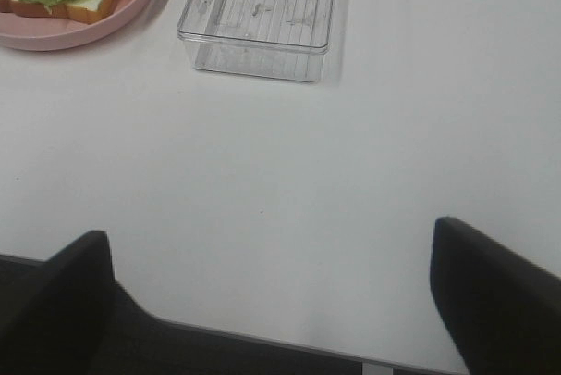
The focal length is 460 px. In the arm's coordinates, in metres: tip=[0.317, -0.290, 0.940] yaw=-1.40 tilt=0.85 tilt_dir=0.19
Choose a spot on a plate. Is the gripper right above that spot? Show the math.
Plate: pixel (7, 30)
Going straight down, the gripper lands at: (261, 333)
Gap right in the image ~ -0.247 m
Gap up in the image ~ 0.275 m
Image right, in the arm's axes = (cos(yaw), sin(yaw)) = (cos(-1.40), sin(-1.40)) = (0.170, -0.985)
Image up, in the arm's axes = (-sin(yaw), cos(yaw)) = (0.985, 0.170)
Move = gap right * image right + gap up * image up = -0.247 * (0.170, -0.985) + 0.275 * (0.985, 0.170) = (0.229, 0.290) m
Target = tip + move = (0.317, -0.290) + (0.229, 0.290) = (0.546, 0.000) m
Distance to move = sqrt(0.229**2 + 0.290**2) = 0.370 m
Lined up (within 0.02 m)? 0.370 >= 0.02, so no
